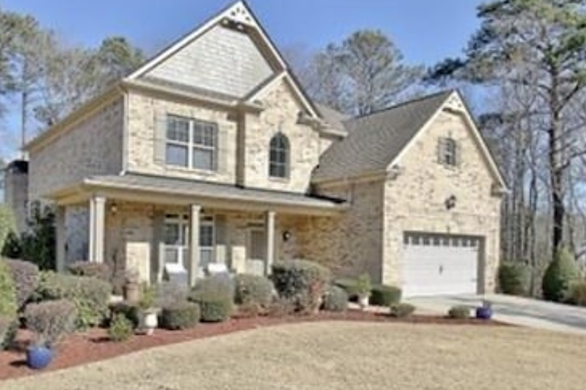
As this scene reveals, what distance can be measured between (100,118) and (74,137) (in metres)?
2.62

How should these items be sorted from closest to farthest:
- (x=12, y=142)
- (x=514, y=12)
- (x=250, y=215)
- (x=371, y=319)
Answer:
(x=371, y=319) → (x=250, y=215) → (x=514, y=12) → (x=12, y=142)

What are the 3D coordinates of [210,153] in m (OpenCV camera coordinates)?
(-2.89, -1.40, 18.47)

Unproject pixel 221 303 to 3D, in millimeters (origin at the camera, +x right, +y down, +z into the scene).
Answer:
(-1515, 2289, 11069)

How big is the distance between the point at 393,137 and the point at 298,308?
30.6 ft

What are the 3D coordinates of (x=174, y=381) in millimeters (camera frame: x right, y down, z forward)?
(-1545, 2439, 6710)

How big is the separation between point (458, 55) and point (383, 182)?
1405 cm

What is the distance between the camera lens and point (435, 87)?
32.4 metres

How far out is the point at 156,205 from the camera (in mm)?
16792

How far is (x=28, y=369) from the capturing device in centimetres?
699

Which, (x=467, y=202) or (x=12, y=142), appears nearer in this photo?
(x=467, y=202)

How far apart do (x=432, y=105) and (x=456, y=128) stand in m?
1.35

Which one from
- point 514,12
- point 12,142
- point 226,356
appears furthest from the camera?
point 12,142

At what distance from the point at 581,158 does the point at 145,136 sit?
935 inches

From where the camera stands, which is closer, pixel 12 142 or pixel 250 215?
pixel 250 215

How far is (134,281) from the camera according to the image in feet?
42.8

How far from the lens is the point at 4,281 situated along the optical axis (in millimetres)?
7935

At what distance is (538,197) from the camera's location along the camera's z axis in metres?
32.7

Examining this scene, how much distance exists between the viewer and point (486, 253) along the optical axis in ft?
71.0

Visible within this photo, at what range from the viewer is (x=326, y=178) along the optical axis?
20.4m

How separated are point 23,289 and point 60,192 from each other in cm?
688

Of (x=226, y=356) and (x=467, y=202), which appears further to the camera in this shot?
(x=467, y=202)

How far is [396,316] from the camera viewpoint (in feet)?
43.9
